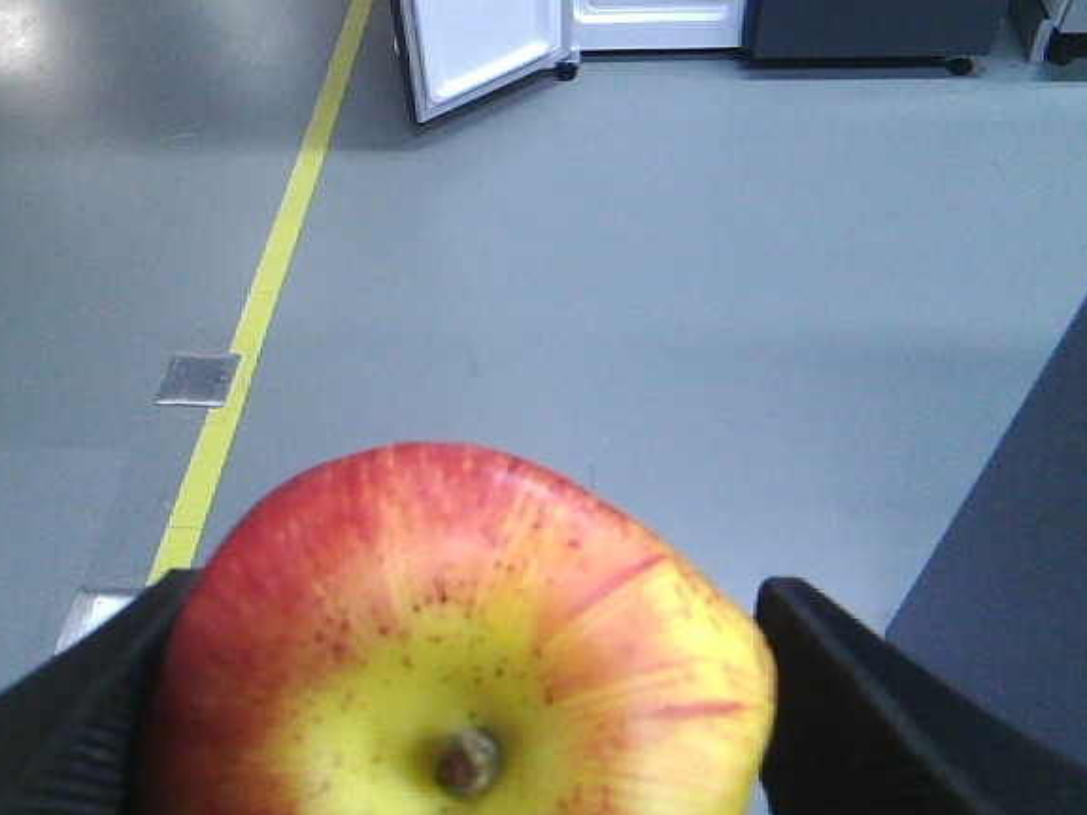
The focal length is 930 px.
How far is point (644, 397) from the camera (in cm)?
148.7
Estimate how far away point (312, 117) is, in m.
2.04
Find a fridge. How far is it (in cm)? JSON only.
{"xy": [468, 40], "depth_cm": 184.5}
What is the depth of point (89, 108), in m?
2.13
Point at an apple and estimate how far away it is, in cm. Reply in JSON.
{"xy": [444, 674], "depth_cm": 9.8}
